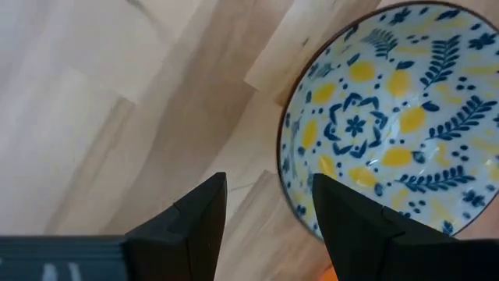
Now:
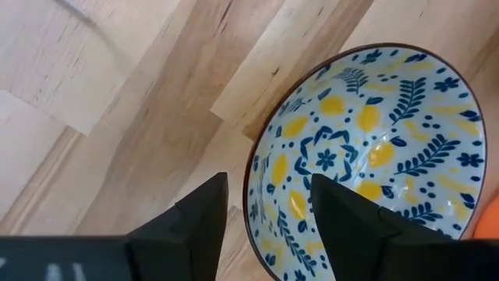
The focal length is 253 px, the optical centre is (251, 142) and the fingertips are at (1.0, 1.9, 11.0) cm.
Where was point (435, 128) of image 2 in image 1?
[470, 89]
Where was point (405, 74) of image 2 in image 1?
[437, 34]
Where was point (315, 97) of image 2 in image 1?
[344, 62]
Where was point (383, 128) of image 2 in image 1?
[415, 93]
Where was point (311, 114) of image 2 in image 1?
[340, 80]
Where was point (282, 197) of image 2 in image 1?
[312, 159]
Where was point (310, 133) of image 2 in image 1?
[339, 100]
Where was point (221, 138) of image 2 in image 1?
[254, 106]
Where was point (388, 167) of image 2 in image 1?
[419, 132]
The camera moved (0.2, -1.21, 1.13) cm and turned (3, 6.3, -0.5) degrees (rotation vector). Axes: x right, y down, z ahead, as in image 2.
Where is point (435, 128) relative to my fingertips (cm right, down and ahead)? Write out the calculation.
Same point in image 1: (470, 89)
Lens distortion: small
With the camera's turn undone = (470, 89) rotated by (-3, -6.3, 0.5) degrees = (424, 108)
Disparity in y = 108 - 128 = -20 px
Pixels from centre = 108 - 142 = -34 px
Depth = (focal length × move down - pixels from centre × move ahead) / disparity = (253 × (-1.21) - (-34) × 1.13) / (-20) = (-306.13 - (-38.42)) / (-20) = -267.71 / (-20) = 13.4 cm
Right of the camera ≈ 9.9 cm
Down from the camera ≈ -0.8 cm
From the fingertips = (right, down, depth) - fingertips = (9.9, -0.8, 13.4) - (1.0, 1.9, 11.0) = (8.9, -2.7, 2.4) cm
Between the fingers? no
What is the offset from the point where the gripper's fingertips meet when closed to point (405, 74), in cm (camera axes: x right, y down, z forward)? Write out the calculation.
Same point in image 1: (437, 34)
Lens distortion: small
With the camera's turn undone = (437, 34) rotated by (-3, -6.3, 0.5) degrees = (395, 57)
Disparity in y = 57 - 74 = -17 px
Pixels from centre = 57 - 142 = -85 px
Depth = (focal length × move down - pixels from centre × move ahead) / disparity = (253 × (-1.21) - (-85) × 1.13) / (-17) = (-306.13 - (-96.05)) / (-17) = -210.08 / (-17) = 12.4 cm
Right of the camera ≈ 7.7 cm
Down from the camera ≈ -3.4 cm
From the fingertips = (right, down, depth) - fingertips = (7.7, -3.4, 12.4) - (1.0, 1.9, 11.0) = (6.7, -5.3, 1.4) cm
Between the fingers? no
